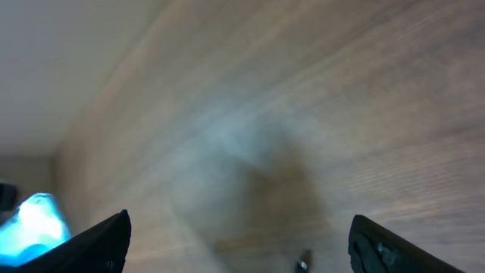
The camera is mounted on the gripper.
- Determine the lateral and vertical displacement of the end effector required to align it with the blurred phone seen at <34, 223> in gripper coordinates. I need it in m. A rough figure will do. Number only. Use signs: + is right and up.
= [-0.12, -0.04]
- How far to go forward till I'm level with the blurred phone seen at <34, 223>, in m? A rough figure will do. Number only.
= 0.04
